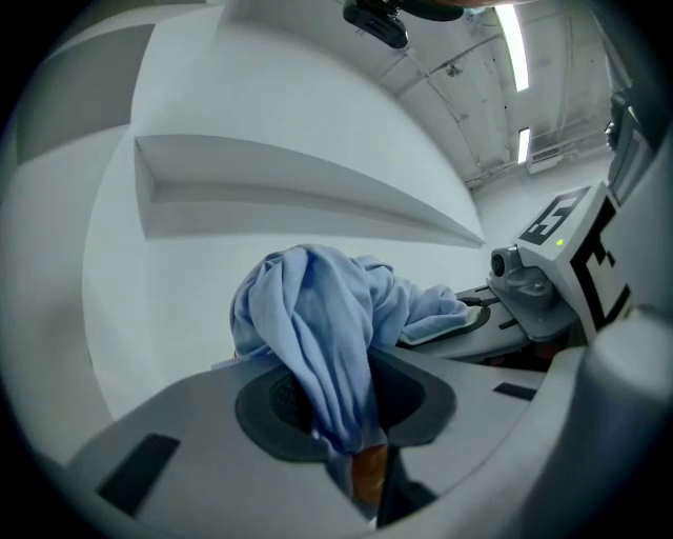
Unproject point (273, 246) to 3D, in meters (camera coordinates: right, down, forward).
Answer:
(-0.169, -0.057, 0.397)

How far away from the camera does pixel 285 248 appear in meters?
0.415

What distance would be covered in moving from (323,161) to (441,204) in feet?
2.920

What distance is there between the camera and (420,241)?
90.3 cm

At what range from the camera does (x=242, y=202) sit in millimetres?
362

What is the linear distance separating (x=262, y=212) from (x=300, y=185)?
0.148 meters

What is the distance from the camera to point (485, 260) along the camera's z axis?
3.084 meters

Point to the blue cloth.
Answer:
[327,348]

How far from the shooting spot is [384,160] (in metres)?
0.539

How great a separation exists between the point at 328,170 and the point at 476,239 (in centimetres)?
314.3

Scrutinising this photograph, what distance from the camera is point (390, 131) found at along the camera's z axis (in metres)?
0.696

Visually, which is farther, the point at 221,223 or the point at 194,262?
the point at 221,223

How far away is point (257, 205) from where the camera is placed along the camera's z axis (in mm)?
386

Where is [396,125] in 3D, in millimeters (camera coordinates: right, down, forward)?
(390, -953, 810)

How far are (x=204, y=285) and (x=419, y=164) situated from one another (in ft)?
3.839

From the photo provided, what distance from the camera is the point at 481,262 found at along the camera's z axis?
2683 mm

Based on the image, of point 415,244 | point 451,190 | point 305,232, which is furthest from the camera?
point 451,190

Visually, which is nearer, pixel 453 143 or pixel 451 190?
pixel 451 190
